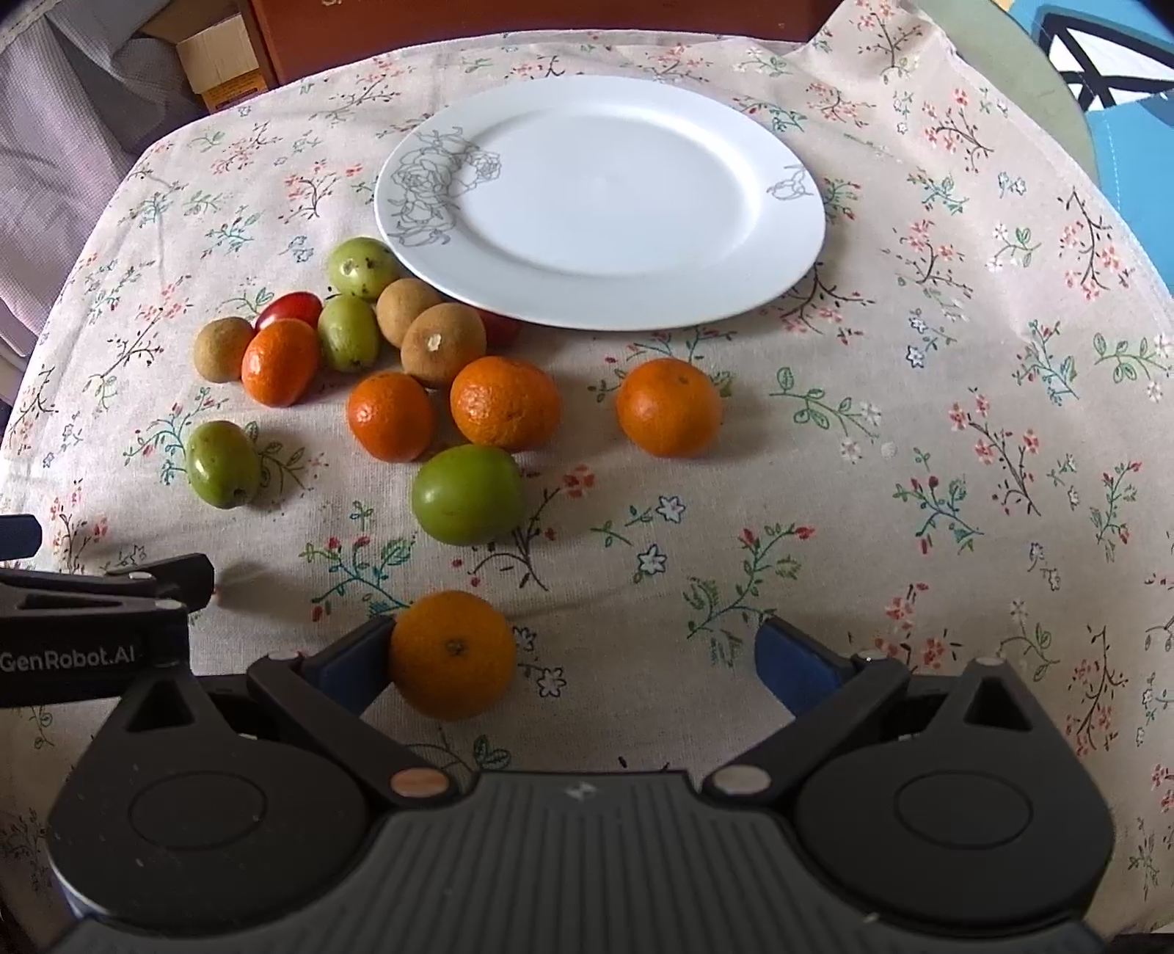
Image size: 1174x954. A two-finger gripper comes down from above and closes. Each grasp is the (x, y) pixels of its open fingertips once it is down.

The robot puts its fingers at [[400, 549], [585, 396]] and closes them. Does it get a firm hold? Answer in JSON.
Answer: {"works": true}

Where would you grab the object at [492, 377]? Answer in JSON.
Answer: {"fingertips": [[437, 591], [545, 357]]}

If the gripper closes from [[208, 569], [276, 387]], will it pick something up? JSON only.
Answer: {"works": false, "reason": "blocked"}

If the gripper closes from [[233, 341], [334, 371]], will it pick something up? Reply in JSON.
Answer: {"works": false, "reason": "misses"}

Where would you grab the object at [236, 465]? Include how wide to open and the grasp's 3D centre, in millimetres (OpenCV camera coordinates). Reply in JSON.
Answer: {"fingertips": [[219, 532], [238, 420]], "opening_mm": 45, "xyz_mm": [-129, -7, 170]}

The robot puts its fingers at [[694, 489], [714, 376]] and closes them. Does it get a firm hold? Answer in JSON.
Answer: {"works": true}

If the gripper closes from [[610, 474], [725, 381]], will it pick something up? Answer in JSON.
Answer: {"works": true}

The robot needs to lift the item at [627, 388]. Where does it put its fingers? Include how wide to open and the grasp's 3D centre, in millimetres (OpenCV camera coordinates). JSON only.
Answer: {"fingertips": [[600, 448], [724, 396]], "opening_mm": 48, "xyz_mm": [28, -24, 178]}

